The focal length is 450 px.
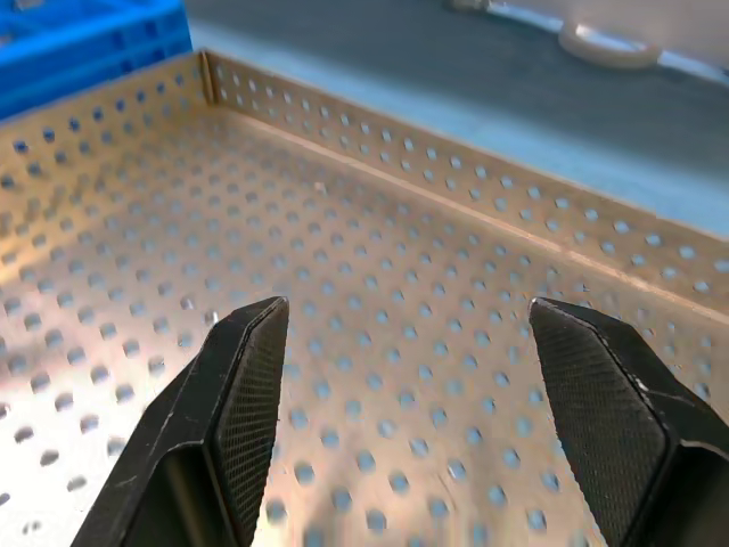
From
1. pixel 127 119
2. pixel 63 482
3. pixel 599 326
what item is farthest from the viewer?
pixel 127 119

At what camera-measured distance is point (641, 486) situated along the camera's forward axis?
0.062m

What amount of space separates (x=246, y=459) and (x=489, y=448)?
119 millimetres

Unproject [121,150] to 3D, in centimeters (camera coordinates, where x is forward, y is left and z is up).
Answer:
(27.5, 14.8, 7.7)

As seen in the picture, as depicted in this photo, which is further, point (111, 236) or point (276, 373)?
point (111, 236)

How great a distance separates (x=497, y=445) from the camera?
0.539 feet

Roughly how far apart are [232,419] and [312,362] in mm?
118

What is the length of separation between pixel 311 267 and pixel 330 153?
9.7 cm

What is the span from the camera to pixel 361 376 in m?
0.180

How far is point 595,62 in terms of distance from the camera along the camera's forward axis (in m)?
0.423

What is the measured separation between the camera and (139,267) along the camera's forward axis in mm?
214

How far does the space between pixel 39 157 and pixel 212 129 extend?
0.100 meters

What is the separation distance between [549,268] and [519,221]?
0.031 metres

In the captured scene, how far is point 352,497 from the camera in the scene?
0.491 feet

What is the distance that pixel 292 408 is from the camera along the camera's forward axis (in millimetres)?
169

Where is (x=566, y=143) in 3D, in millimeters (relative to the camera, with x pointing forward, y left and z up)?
(313, -144, 93)

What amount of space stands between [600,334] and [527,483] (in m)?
0.103

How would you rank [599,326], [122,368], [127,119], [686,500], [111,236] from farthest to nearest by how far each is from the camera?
1. [127,119]
2. [111,236]
3. [122,368]
4. [599,326]
5. [686,500]

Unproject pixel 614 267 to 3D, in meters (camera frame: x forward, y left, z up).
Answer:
(0.227, -0.129, 0.004)

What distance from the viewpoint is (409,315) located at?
202 mm

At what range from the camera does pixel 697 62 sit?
1.364 feet

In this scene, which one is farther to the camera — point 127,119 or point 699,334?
point 127,119

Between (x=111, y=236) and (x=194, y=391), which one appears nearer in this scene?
(x=194, y=391)
